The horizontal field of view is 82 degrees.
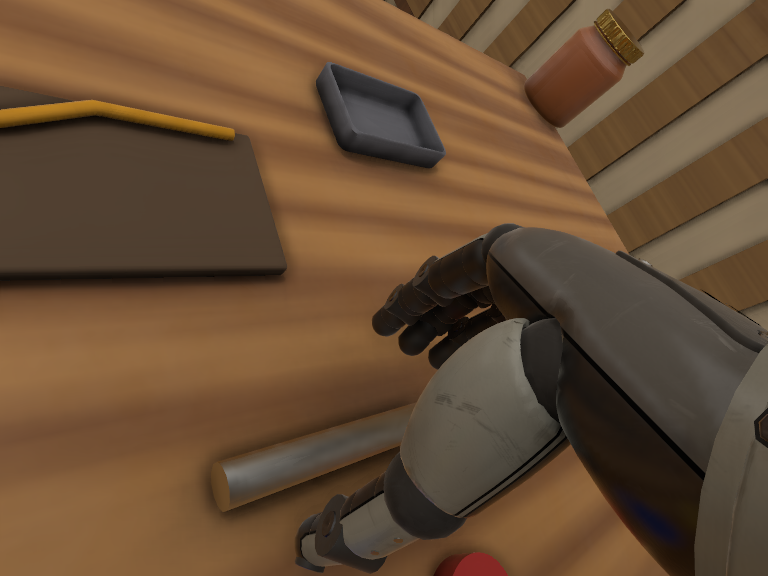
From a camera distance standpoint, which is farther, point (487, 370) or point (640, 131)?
point (640, 131)

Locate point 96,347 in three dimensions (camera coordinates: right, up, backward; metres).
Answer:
(-0.098, -0.020, -0.151)

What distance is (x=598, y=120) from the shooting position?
3.420 ft

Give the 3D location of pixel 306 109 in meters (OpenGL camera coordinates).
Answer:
(-0.050, 0.114, -0.283)

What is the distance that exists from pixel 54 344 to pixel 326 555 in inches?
4.41

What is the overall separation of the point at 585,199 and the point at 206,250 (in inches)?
18.50

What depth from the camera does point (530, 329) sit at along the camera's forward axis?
0.079m

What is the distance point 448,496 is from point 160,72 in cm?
24.2

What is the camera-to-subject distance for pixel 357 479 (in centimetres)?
18.5

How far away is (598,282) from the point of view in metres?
0.074

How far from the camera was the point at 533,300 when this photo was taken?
0.274 ft

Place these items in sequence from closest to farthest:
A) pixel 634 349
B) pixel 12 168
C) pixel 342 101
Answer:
pixel 634 349
pixel 12 168
pixel 342 101

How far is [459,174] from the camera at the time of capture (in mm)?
366

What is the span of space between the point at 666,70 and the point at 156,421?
114.1 centimetres

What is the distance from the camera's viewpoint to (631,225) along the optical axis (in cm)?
98.8

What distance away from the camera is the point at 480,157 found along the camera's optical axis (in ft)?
1.329

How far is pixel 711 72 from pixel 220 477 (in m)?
1.117

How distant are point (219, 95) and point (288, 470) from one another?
0.654 feet

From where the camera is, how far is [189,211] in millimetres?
188

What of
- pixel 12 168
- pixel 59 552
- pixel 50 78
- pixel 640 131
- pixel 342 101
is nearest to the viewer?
pixel 59 552

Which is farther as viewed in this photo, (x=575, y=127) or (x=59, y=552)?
(x=575, y=127)

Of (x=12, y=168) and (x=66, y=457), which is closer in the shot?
(x=66, y=457)

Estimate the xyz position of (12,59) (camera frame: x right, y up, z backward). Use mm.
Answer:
(-152, 94, -182)
